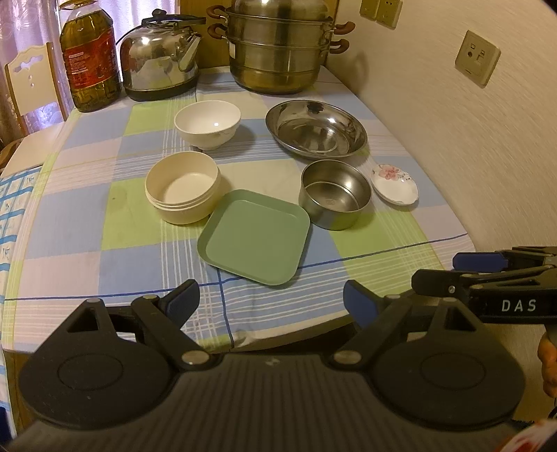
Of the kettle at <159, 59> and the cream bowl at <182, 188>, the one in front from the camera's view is the cream bowl.
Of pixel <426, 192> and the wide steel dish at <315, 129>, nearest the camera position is pixel <426, 192>.
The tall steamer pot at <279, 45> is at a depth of 0.515 metres.
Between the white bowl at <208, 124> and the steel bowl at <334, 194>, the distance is 0.281 metres.
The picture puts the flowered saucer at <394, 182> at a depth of 0.469 metres.
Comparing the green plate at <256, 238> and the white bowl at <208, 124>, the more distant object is the white bowl.
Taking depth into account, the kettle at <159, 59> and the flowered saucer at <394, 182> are 0.621 metres apart.
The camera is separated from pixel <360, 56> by 0.636 metres.
